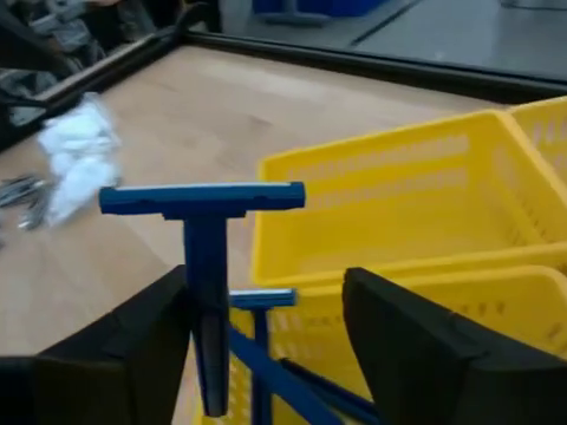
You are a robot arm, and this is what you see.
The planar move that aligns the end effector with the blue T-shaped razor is 1.7 cm to the left and 2.9 cm up.
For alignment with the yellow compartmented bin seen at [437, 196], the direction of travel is right.
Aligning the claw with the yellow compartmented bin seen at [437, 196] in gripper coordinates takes 13.8 cm to the right and 2.8 cm down.
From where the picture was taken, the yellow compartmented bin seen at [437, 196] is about 27.1 cm away.
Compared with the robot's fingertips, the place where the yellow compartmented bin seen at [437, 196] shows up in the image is higher.
